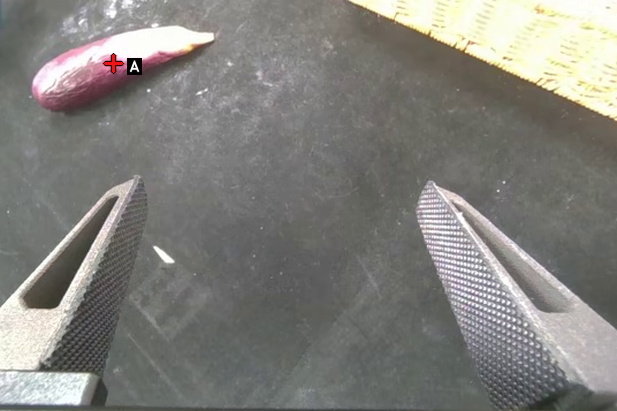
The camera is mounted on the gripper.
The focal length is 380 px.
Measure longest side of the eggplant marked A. 147 mm
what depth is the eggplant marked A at 332 mm
